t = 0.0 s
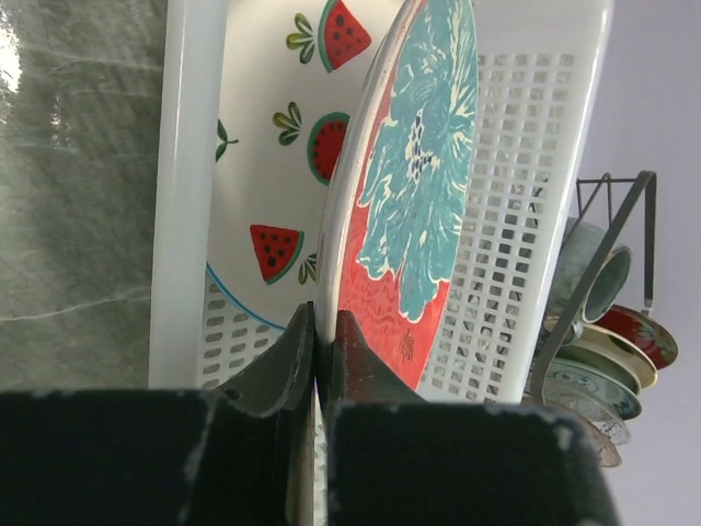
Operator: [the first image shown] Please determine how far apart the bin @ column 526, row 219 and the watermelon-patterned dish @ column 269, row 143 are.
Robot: Approximately 177 mm.
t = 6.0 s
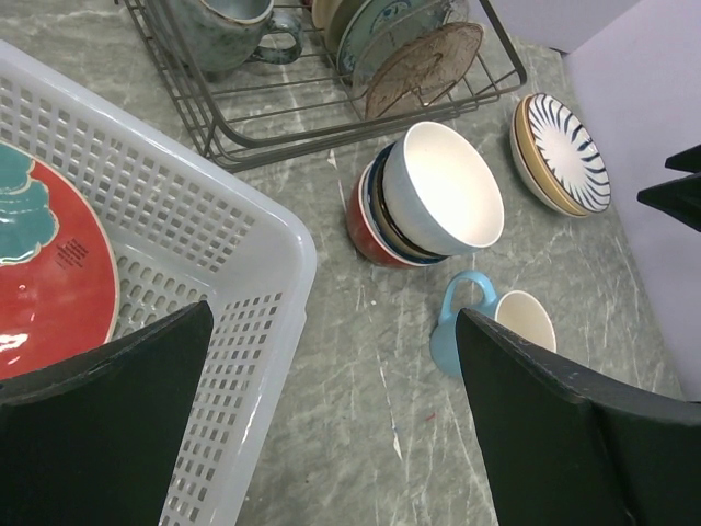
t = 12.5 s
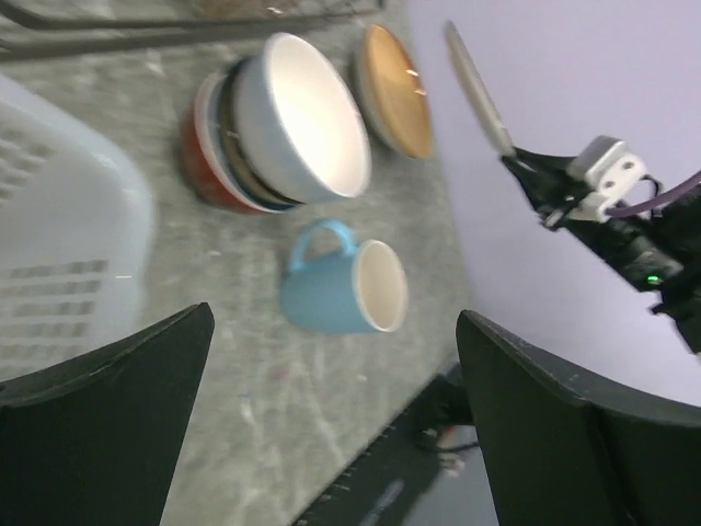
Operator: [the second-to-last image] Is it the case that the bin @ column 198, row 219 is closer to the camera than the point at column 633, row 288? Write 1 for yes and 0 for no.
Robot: 1
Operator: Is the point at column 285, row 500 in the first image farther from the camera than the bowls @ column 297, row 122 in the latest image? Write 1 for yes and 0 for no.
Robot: 0
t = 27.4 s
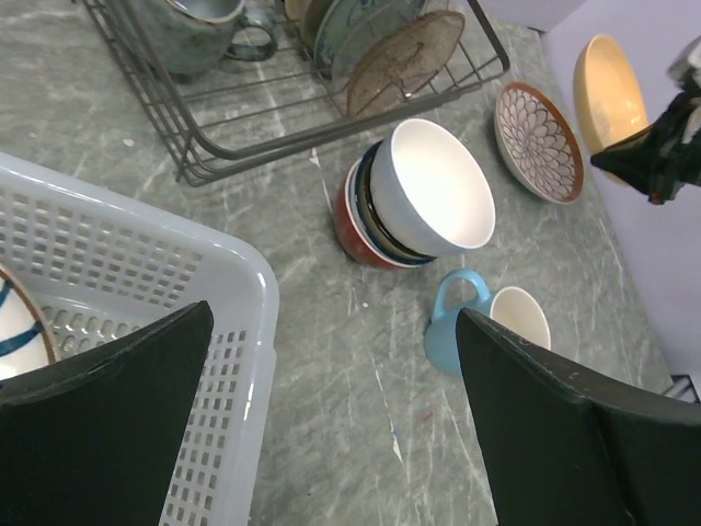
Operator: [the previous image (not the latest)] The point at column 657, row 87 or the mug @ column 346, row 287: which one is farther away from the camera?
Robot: The point at column 657, row 87.
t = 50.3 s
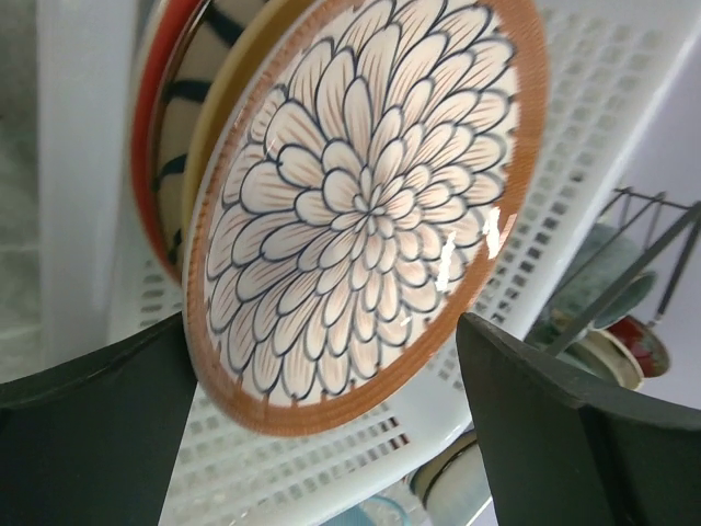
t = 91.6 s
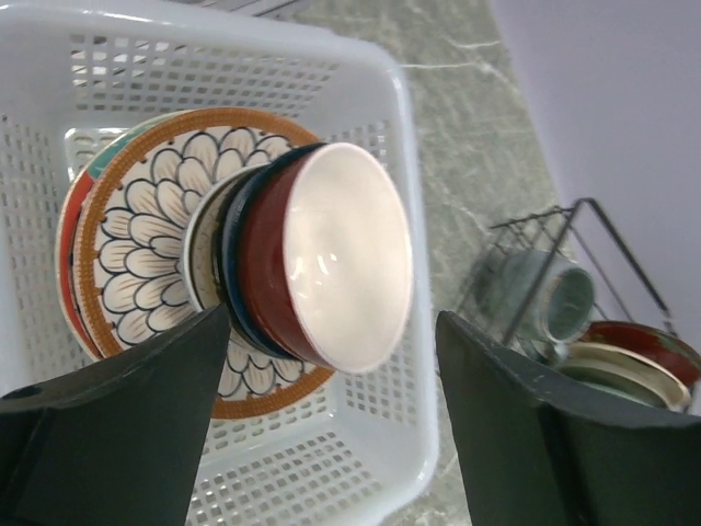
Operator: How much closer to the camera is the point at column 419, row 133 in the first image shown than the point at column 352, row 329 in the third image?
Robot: 173 mm.
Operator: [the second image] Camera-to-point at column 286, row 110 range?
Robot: Approximately 433 mm.
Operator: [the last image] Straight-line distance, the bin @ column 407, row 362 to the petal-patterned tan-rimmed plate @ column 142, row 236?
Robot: Approximately 217 mm.
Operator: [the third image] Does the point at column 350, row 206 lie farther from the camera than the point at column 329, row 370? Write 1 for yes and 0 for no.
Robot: 1
